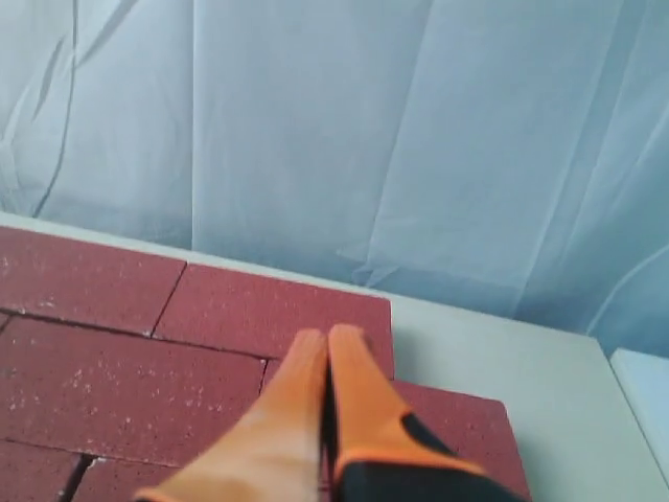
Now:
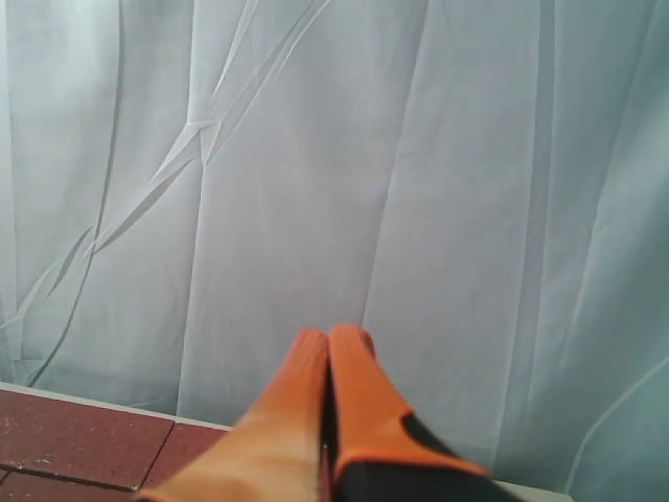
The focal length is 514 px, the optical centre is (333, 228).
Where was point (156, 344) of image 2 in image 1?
[161, 177]
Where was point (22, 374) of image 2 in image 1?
[24, 204]
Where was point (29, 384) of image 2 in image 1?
[33, 214]
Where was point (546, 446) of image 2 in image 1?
[577, 287]
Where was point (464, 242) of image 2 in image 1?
[523, 62]
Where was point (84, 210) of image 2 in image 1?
[54, 16]
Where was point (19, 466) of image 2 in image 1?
[22, 311]
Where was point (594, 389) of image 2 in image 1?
[644, 233]
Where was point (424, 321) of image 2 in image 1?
[462, 158]
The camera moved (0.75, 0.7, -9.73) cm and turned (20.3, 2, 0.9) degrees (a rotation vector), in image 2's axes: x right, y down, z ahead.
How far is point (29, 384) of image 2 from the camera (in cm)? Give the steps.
In image 1: (33, 214)
Lens distortion: small
With the camera's turn undone = (33, 214) rotated by (-20.3, -2, -0.9) degrees = (-9, 410)
Shift in x = -9 − 29 = -38 px
Pixels from centre = -9 − 333 = -342 px
Depth = (focal length × move right − pixels from centre × move ahead) ÷ shift = (514 × 0.75 − (-342) × (-9.73)) ÷ (-38) = (385.5 − 3327.66) ÷ (-38) = -2942.16 ÷ (-38) = 77.4 cm
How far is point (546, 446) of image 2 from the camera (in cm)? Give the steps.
In image 1: (577, 287)
Lens distortion: small
With the camera's turn undone = (577, 287) rotated by (-20.3, -2, -0.9) degrees = (583, 481)
Shift in x = 583 − 546 = 37 px
Pixels from centre = 583 − 333 = 250 px
Depth = (focal length × move right − pixels from centre × move ahead) ÷ shift = (514 × 0.75 − 250 × (-9.73)) ÷ 37 = (385.5 − (-2432.5)) ÷ 37 = 2818 ÷ 37 = 76.2 cm
